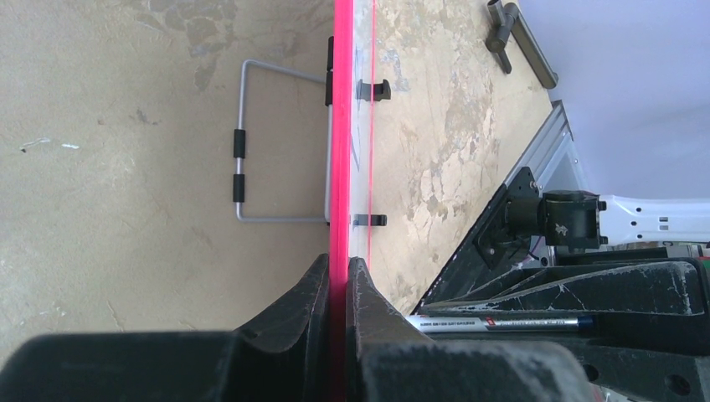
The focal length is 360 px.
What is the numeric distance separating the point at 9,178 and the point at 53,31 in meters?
0.11

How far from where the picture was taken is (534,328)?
188 mm

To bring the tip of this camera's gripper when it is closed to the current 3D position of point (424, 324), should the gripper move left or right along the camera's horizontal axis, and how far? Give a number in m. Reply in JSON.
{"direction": "right", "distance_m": 0.044}

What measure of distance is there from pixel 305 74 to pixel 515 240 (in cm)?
44.6

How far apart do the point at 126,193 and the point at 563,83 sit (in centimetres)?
76.1

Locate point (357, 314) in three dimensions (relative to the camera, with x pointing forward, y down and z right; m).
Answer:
(0.086, 0.026, -0.001)

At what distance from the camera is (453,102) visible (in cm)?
53.2

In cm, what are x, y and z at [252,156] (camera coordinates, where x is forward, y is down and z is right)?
(34.6, -4.6, -10.4)

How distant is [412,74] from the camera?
1.567ft

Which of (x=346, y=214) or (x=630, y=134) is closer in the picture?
(x=346, y=214)

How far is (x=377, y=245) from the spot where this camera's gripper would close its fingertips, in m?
0.30

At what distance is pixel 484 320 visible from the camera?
19.6 cm

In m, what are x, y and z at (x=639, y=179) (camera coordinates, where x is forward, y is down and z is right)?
(0.739, -0.051, 0.579)

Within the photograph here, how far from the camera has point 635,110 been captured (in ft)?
2.16

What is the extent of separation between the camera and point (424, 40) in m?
0.49

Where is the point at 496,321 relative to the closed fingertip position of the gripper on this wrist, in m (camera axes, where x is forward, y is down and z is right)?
(0.046, 0.039, 0.082)

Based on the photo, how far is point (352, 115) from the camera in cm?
11.4

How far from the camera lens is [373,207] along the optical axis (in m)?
0.44

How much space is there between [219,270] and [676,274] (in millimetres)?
319

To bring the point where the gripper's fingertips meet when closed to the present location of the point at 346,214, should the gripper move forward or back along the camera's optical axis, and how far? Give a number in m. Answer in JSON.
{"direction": "back", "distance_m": 0.035}

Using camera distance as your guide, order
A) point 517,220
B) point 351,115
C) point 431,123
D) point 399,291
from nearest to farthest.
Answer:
point 351,115
point 399,291
point 431,123
point 517,220

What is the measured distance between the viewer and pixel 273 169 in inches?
14.15

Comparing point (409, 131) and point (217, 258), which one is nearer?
point (217, 258)

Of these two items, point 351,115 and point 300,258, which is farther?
point 300,258

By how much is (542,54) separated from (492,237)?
1.157ft

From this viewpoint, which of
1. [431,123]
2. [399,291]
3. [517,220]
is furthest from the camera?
[517,220]

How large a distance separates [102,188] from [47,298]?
0.09 m
